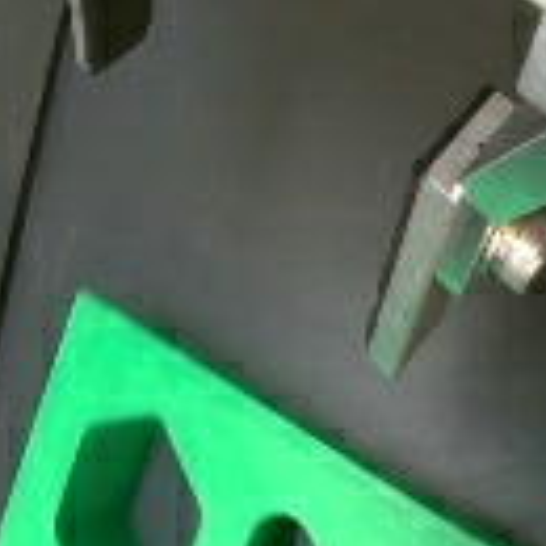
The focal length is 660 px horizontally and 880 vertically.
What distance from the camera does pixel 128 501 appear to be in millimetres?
251

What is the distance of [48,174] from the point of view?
0.975 feet

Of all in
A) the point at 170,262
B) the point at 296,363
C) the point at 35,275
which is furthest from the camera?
the point at 35,275

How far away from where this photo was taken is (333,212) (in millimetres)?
252

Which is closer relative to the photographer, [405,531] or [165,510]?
[405,531]

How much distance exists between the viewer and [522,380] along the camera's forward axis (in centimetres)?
22.2

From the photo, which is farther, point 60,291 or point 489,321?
point 60,291

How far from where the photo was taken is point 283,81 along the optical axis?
267 mm

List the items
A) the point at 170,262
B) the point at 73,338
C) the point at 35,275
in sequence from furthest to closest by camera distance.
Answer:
the point at 35,275 → the point at 170,262 → the point at 73,338

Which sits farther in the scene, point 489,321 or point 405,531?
point 489,321

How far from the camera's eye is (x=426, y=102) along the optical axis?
0.248m

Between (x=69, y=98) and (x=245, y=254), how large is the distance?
109 millimetres

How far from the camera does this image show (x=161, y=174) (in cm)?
27.8

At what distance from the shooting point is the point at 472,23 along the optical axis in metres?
0.247

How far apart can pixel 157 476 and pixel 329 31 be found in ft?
0.485

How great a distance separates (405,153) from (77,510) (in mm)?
151

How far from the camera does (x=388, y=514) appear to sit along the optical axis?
0.179 meters

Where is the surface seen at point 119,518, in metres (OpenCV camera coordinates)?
(-0.059, 0.071, 0.248)

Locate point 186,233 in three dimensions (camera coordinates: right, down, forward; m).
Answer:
(-0.036, -0.012, 0.269)

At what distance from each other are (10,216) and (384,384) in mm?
173

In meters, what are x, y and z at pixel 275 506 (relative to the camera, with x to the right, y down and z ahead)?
(0.000, 0.050, 0.189)

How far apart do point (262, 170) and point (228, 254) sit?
28 mm

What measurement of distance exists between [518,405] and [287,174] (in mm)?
103
